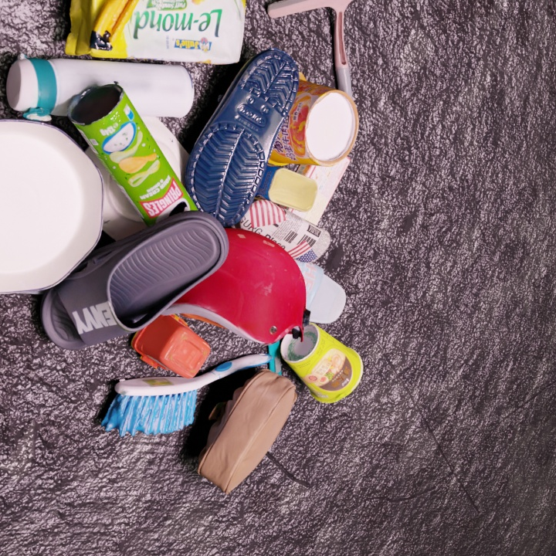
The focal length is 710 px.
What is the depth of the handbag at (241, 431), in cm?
114.0
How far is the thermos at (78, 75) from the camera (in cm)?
85.0
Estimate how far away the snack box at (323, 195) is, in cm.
115.2
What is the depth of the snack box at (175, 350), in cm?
102.7
